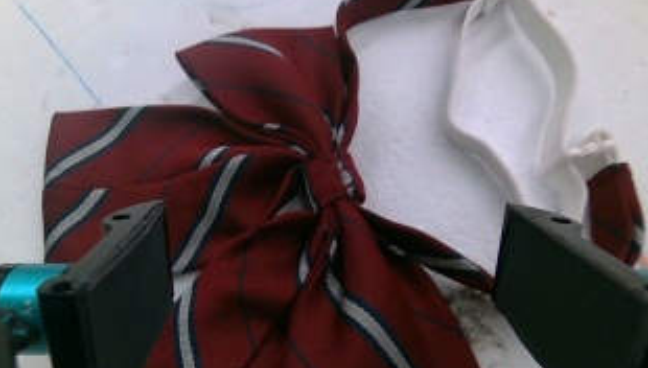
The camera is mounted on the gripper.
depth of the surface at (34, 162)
I'd estimate 6.1 inches.
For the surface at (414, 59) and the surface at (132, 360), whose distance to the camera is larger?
The surface at (414, 59) lies farther out.
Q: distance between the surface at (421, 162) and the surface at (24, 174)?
About 5.5 inches.
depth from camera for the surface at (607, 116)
It's 6.2 inches away.
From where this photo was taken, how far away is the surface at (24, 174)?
About 6.1 inches from the camera.
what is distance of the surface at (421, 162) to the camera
About 6.0 inches from the camera.
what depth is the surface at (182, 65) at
That's 5.8 inches.
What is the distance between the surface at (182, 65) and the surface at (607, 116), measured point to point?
Looks like 5.5 inches.
